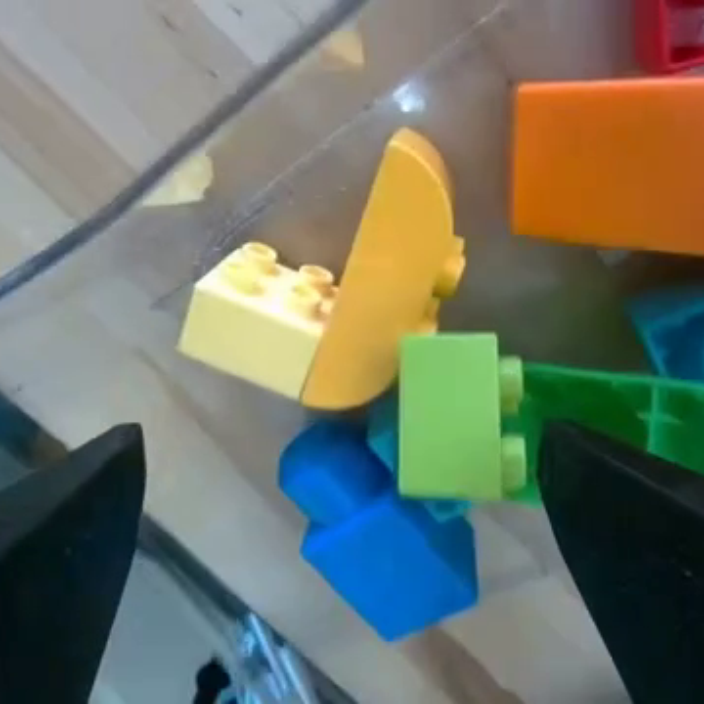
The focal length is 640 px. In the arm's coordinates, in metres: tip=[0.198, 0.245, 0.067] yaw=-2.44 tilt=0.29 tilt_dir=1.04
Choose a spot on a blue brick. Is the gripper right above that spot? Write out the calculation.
Blue brick: pixel (380, 527)
Going straight down, the gripper lands at: (392, 357)
Error right in the image ≈ 0.000 m
Error up in the image ≈ -0.048 m
Image right, in the arm's axes = (cos(yaw), sin(yaw)) = (cos(-2.44), sin(-2.44)) = (-0.764, -0.645)
Image up, in the arm's axes = (-sin(yaw), cos(yaw)) = (0.645, -0.764)
Move = error right × image right + error up × image up = 0.000 × (-0.764, -0.645) + (-0.048) × (0.645, -0.764) = (-0.031, 0.037) m
New position = tip + move = (0.198, 0.245) + (-0.031, 0.037) = (0.167, 0.282) m
Length of the move = √((-0.031)² + 0.037²) = 0.048 m
Lined up (within 0.02 m)? 0.048 ≥ 0.02, so no
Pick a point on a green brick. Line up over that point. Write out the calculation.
Green brick: pixel (452, 415)
Going straight down, the gripper lands at: (392, 357)
Error right in the image ≈ 0.014 m
Error up in the image ≈ 0.000 m
Image right, in the arm's axes = (cos(yaw), sin(yaw)) = (cos(-2.44), sin(-2.44)) = (-0.764, -0.645)
Image up, in the arm's axes = (-sin(yaw), cos(yaw)) = (0.645, -0.764)
Move = error right × image right + error up × image up = 0.014 × (-0.764, -0.645) + 0.000 × (0.645, -0.764) = (-0.011, -0.009) m
New position = tip + move = (0.198, 0.245) + (-0.011, -0.009) = (0.187, 0.236) m
Length of the move = √((-0.011)² + (-0.009)²) = 0.014 m
Lined up before moving (within 0.02 m)? 0.014 < 0.02, so yes
